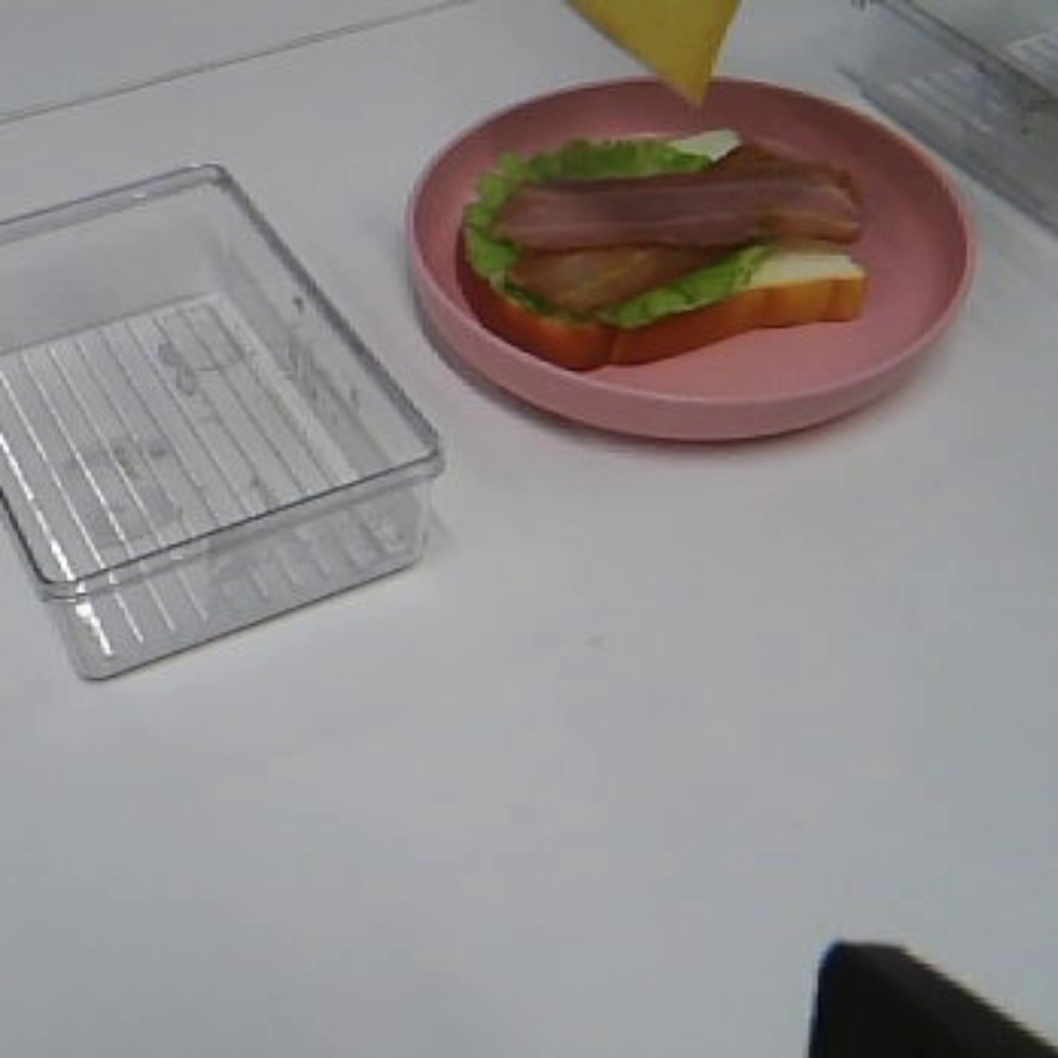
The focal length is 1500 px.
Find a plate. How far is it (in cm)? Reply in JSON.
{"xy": [764, 381], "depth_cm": 54.8}
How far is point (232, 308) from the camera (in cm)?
59.2
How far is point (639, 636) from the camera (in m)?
0.475
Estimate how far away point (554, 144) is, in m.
0.636
